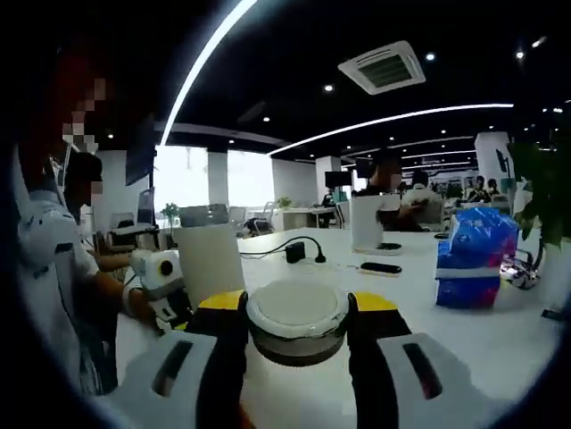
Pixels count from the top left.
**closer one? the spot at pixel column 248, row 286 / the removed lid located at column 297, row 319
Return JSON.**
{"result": "removed lid located at column 297, row 319"}

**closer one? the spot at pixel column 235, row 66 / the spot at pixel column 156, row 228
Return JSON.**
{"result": "spot at pixel column 156, row 228"}

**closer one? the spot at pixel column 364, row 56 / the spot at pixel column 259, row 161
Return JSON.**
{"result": "spot at pixel column 364, row 56"}

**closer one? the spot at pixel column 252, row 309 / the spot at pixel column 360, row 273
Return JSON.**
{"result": "spot at pixel column 252, row 309"}

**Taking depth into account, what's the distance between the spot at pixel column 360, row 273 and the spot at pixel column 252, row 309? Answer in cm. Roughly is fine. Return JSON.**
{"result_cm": 45}

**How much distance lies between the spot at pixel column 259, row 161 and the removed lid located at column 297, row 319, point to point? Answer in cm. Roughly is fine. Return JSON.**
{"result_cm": 654}

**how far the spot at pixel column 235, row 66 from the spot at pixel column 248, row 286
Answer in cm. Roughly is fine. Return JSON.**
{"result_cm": 299}

